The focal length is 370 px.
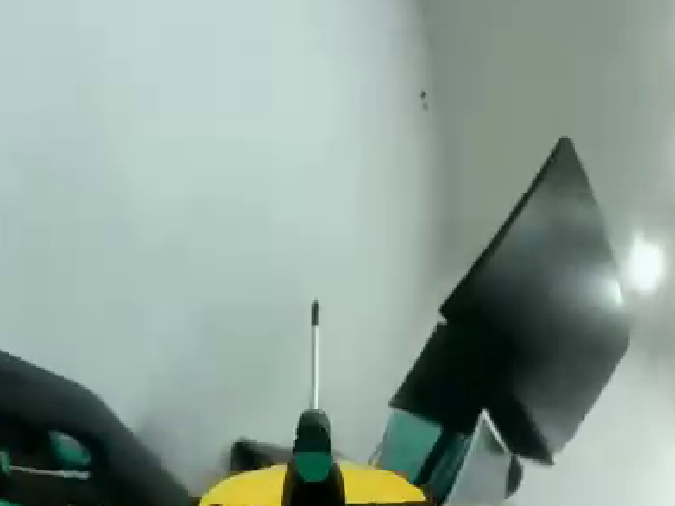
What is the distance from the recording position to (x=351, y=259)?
1340mm

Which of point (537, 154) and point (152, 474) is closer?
point (152, 474)

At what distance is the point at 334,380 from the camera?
4.946 ft

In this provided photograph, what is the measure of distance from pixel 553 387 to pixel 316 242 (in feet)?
2.524

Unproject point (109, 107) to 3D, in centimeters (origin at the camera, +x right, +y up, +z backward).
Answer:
(-34.9, 24.4, -46.8)

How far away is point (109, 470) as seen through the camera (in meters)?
0.302

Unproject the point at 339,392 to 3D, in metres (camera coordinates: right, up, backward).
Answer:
(0.014, -0.632, -1.584)

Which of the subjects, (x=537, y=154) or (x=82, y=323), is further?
(x=537, y=154)

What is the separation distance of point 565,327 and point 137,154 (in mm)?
808

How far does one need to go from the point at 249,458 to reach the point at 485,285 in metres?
1.033

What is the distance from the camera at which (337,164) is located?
1.080m

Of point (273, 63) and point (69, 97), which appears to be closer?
point (69, 97)

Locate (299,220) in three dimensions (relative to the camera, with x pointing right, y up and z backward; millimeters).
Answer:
(-104, 91, -1008)

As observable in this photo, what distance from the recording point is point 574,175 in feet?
1.635

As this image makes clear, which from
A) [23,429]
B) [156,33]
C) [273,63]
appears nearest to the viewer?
[23,429]

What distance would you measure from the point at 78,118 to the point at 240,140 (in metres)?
0.363

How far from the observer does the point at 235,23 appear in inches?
23.91

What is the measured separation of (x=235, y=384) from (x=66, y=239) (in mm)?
671

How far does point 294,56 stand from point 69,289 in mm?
689

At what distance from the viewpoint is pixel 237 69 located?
2.168ft

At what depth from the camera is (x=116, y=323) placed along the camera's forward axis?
60.6 cm

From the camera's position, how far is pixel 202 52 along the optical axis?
577mm

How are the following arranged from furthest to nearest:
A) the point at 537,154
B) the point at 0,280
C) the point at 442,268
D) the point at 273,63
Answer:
1. the point at 442,268
2. the point at 537,154
3. the point at 273,63
4. the point at 0,280
